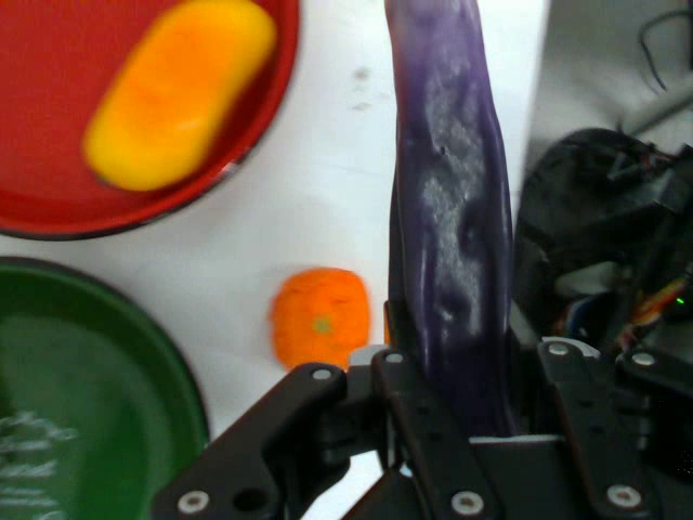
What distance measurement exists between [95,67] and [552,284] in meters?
0.613

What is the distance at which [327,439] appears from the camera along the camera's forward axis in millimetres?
142

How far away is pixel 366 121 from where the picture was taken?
0.393 m

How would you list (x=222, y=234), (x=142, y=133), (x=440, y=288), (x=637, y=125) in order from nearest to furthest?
(x=440, y=288) < (x=142, y=133) < (x=222, y=234) < (x=637, y=125)

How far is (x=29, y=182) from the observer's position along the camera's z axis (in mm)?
365

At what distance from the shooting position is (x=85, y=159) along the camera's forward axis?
37.0 centimetres

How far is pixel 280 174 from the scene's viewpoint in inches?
15.11

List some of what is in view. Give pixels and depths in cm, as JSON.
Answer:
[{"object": "eggplant", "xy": [449, 228], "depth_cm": 17.6}]

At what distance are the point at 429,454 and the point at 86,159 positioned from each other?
1.051 feet

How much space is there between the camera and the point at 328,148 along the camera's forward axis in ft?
1.274

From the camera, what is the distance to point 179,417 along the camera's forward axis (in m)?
0.348

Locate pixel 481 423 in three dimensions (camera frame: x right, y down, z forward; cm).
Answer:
(3.5, 4.3, 17.1)

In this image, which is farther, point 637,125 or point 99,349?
point 637,125

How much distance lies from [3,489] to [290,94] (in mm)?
267

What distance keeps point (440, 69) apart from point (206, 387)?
9.62 inches

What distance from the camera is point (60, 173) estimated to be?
0.367 m

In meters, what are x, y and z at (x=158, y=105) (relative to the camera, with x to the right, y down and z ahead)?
(-0.095, -0.078, 0.333)
